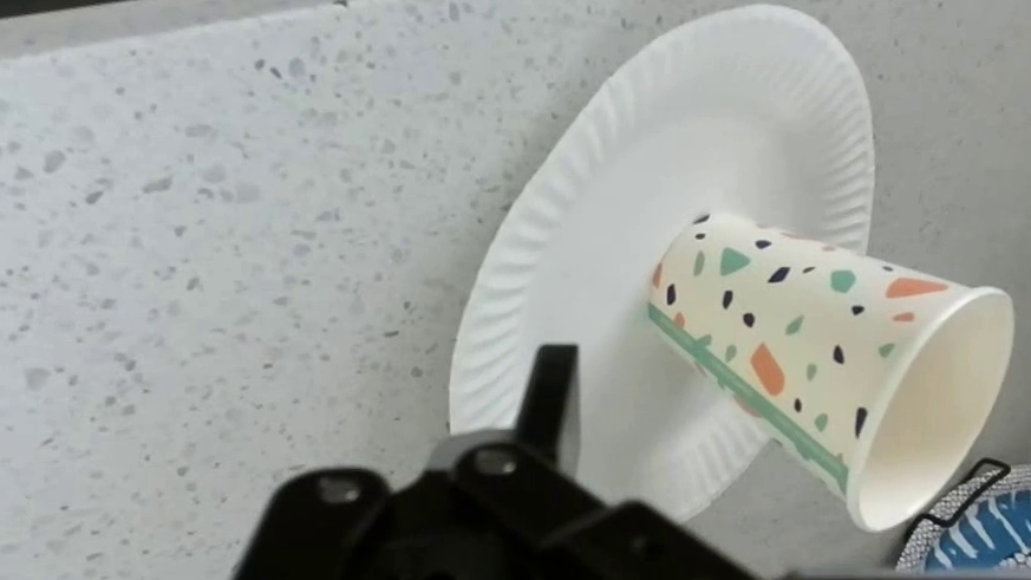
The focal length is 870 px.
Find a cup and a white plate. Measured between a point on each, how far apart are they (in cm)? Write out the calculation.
Cup: pixel (852, 345), depth: about 26.3 cm
White plate: pixel (725, 123), depth: about 32.0 cm
Difference in the image plane: about 8.4 cm
Depth difference = 32.0 - 26.3 = 5.7 cm
Total distance = sqrt(difference in the image plane^2 + depth difference^2) = sqrt(8.4^2 + 5.7^2) = 10.2 cm
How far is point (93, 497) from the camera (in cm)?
21.6
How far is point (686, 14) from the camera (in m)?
0.290
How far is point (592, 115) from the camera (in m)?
0.255
